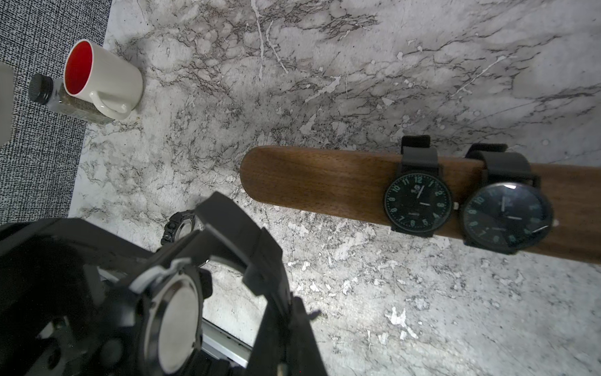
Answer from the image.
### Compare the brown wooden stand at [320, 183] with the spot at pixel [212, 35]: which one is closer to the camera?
the brown wooden stand at [320, 183]

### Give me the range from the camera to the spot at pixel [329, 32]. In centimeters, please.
28.2 cm

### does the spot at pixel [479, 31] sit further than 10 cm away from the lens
yes

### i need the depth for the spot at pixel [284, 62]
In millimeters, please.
301 mm

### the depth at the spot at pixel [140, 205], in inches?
14.8 in

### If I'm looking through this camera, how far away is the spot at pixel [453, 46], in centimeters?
23.6 cm

